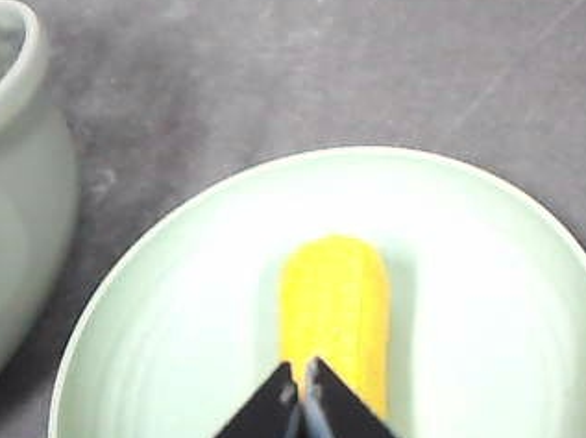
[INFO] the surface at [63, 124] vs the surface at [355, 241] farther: the surface at [63, 124]
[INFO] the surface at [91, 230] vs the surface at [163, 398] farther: the surface at [91, 230]
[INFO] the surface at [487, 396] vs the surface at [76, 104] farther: the surface at [76, 104]
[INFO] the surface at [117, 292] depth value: 33.5 cm
